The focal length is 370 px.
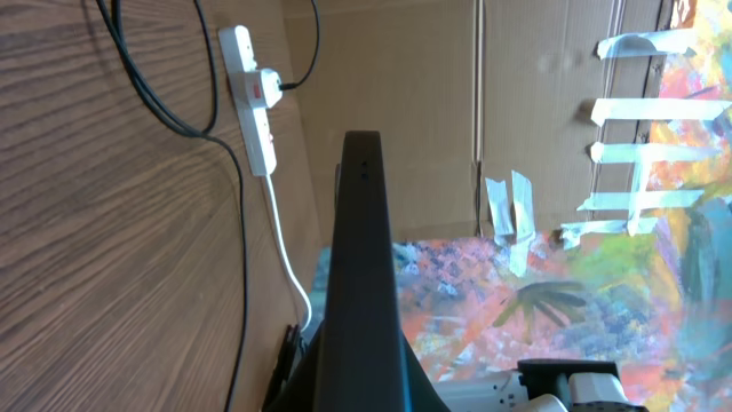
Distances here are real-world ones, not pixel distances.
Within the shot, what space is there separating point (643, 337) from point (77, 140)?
1.53m

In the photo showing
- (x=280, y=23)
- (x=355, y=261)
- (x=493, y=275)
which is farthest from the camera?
(x=493, y=275)

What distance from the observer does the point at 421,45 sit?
34.22 inches

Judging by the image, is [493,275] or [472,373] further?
[472,373]

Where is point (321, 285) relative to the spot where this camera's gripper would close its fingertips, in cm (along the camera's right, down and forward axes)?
(-13.6, 20.6, 103.8)

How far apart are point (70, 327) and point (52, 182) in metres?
0.09

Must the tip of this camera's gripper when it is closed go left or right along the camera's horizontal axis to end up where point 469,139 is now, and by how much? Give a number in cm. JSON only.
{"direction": "right", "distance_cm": 26.4}

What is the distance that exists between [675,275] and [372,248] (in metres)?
1.40

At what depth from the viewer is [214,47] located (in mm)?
462

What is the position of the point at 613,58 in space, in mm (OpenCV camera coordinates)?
(586, -351, 875)

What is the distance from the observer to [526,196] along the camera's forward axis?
1013mm

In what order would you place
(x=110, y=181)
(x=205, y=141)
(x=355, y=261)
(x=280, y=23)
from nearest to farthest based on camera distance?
(x=355, y=261)
(x=110, y=181)
(x=205, y=141)
(x=280, y=23)

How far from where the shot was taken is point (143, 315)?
294 mm

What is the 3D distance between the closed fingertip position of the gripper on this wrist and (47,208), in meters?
0.23

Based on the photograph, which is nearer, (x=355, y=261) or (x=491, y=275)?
(x=355, y=261)

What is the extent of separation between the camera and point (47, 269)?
0.708ft

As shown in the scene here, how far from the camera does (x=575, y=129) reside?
94.1 centimetres

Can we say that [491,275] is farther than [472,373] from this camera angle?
No

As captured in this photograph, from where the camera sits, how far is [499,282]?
1127mm

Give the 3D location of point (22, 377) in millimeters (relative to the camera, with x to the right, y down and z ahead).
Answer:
(-184, 91, 197)

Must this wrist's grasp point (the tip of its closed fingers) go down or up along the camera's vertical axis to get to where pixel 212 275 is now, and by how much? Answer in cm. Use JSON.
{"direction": "down", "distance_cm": 4.2}

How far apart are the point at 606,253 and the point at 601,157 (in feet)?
1.00

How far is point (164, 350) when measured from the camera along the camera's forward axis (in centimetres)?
31.5

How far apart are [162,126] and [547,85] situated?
0.87 metres

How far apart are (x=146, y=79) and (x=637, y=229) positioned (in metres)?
1.22

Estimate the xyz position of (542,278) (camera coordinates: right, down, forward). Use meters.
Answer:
(0.532, 0.218, 1.120)

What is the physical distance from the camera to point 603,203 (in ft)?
3.34
